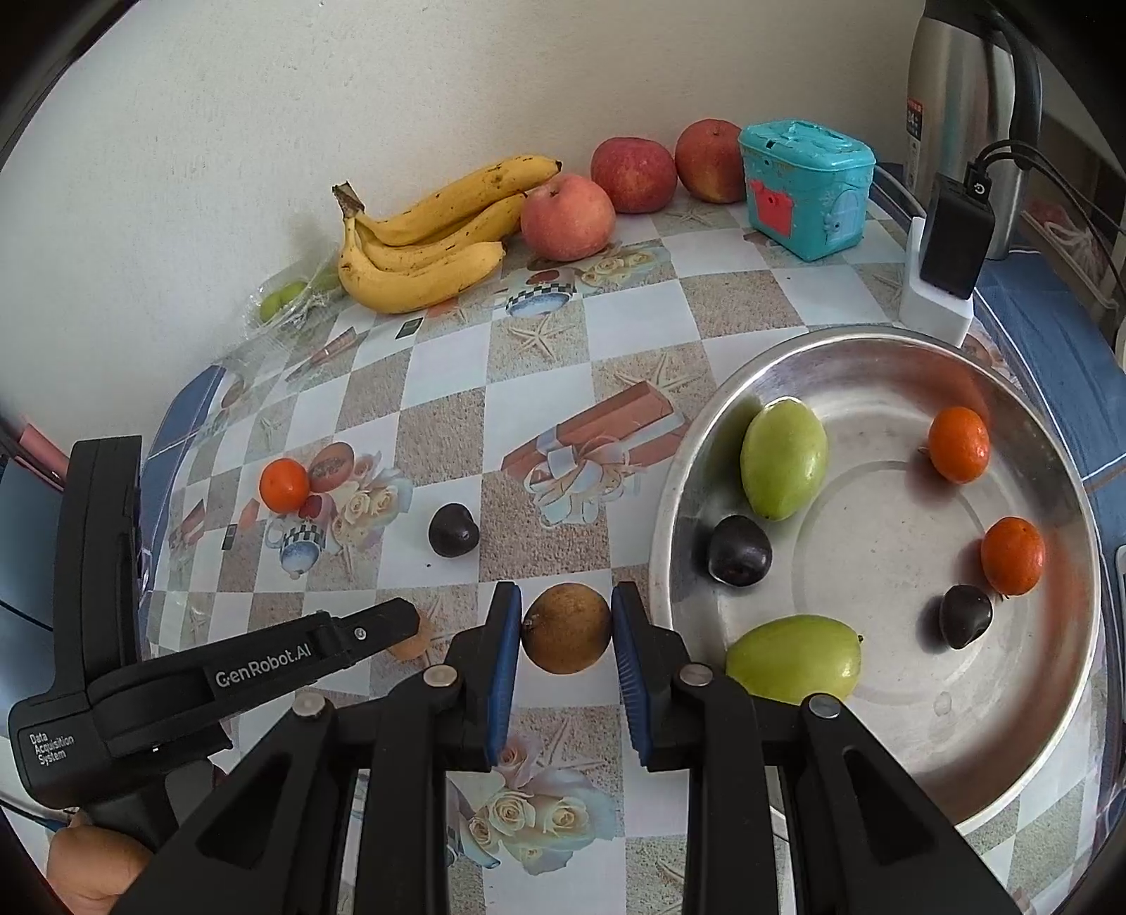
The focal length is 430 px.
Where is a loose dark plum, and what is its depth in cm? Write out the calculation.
Location: (452, 530)
Endpoints: (439, 509), (464, 554)
Apparent size = √((464 - 439)² + (554 - 509)²) = 51 px
Real size ≈ 2.6 cm
Depth = focal length × real size / apparent size = 430 × 2.6 / 51 = 21.9 cm
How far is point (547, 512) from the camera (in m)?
0.210
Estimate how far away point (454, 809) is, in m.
0.152
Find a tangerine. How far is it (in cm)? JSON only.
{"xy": [283, 484], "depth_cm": 25.2}
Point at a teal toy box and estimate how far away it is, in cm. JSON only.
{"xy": [806, 187], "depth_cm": 18.3}
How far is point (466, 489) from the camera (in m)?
0.231
